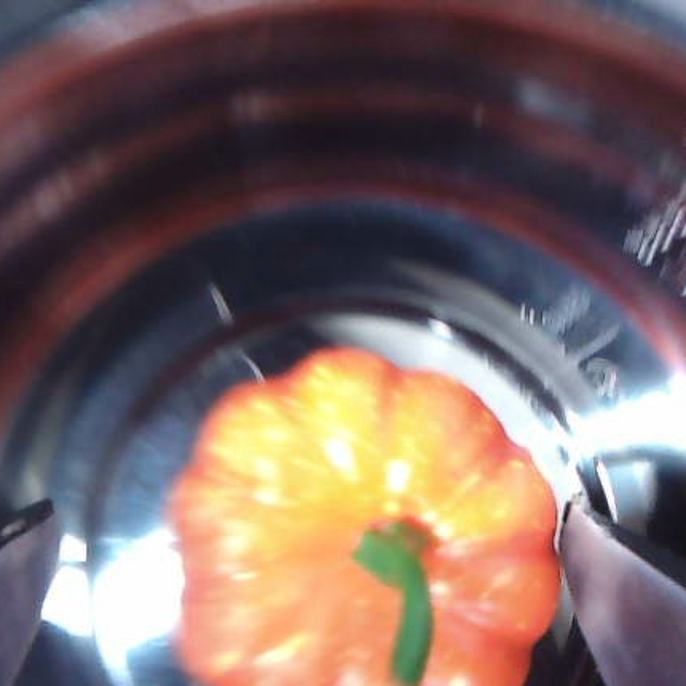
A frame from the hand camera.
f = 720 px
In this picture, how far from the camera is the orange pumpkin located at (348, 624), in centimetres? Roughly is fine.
11
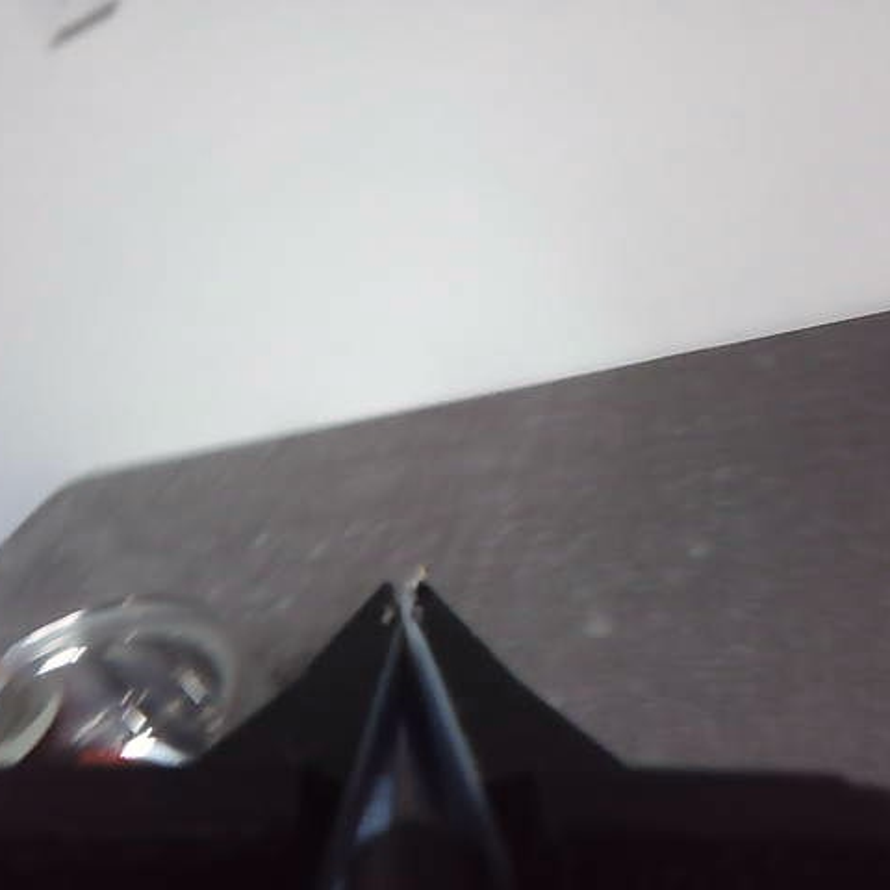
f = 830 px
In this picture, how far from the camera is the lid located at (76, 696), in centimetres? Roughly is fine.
51
